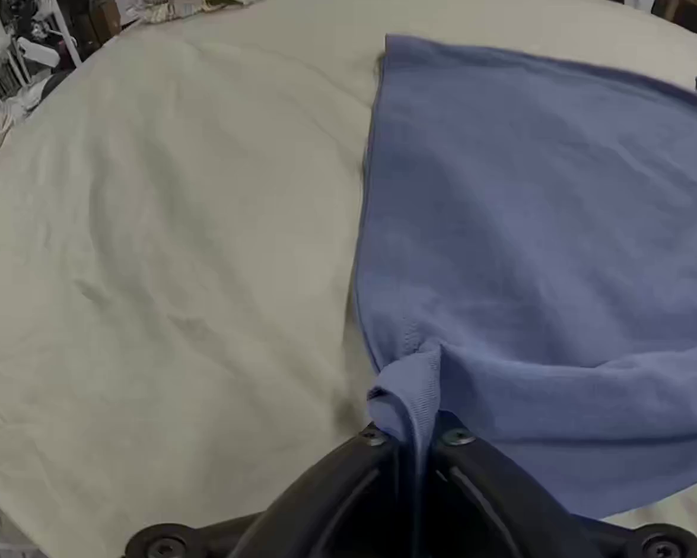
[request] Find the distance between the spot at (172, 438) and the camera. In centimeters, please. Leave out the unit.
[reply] 14.0
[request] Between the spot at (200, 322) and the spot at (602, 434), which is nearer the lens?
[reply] spot at (602, 434)
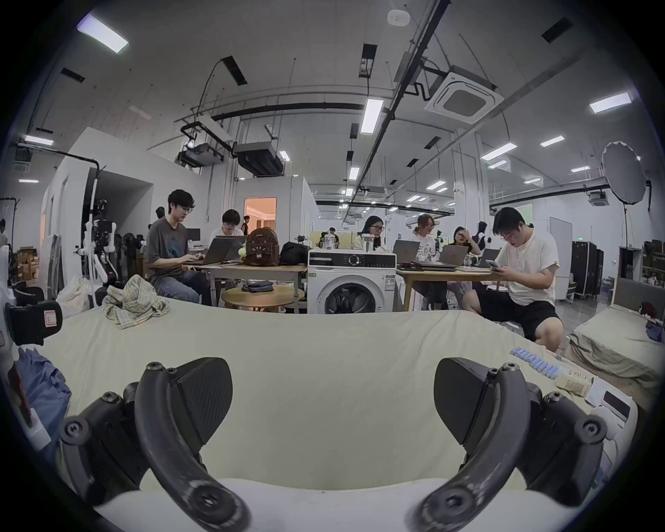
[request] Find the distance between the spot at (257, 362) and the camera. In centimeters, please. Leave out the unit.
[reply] 46.4
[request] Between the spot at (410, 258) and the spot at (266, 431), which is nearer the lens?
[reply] spot at (266, 431)
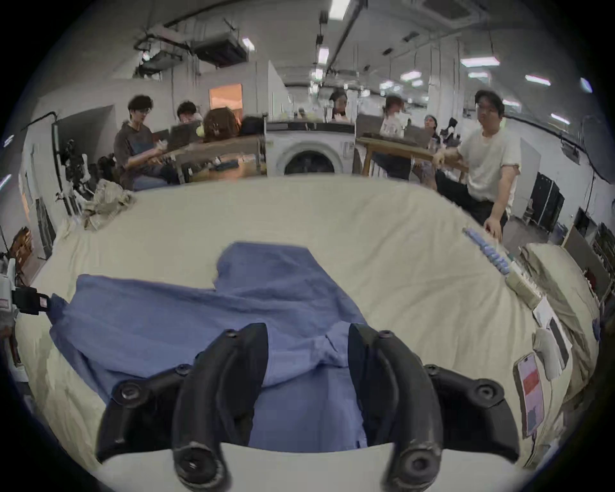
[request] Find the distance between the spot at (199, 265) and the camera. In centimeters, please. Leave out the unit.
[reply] 30.6
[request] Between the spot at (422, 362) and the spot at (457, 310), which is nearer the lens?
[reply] spot at (422, 362)
